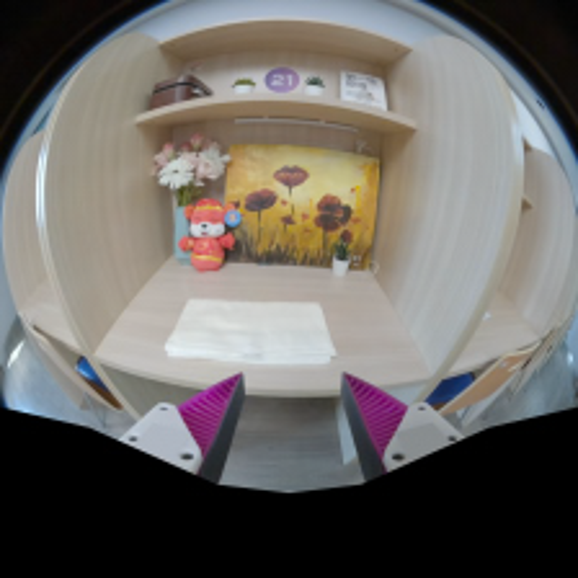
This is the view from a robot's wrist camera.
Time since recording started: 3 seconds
Pick the nearer of the spot at (347, 370) and the small potted plant seen at (339, 254). Answer in a sentence. The spot at (347, 370) is closer.
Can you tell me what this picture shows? A gripper with two magenta-ridged fingers faces a light wooden desk cubicle holding a folded cloth, a plush toy, flowers and a painting, with small items on a shelf above.
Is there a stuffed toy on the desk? Yes, there is a stuffed toy on the desk.
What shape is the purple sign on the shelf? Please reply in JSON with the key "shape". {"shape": "round"}
What distance is there between the spot at (218, 210) and the spot at (347, 370)? Tell me briefly. Estimated: 55.3 cm.
How far is it from the small potted plant seen at (339, 254) over to the poppy painting seen at (300, 205)? Answer in a sentence. I get 19.7 cm.
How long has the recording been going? The recording has been going for 3 seconds.
